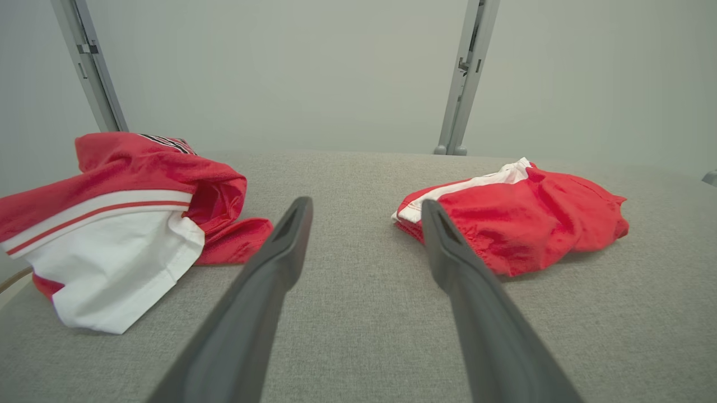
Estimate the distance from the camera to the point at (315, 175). Approximately 40.6 cm.
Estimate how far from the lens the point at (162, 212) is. Looks like 22.1 cm.
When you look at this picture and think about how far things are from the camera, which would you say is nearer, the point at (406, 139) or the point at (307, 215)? The point at (307, 215).
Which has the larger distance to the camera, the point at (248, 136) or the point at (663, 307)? The point at (248, 136) sits farther back.
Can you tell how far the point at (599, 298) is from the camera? The depth is 24.6 cm.
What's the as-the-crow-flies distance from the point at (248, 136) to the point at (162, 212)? Close to 67.8 cm.
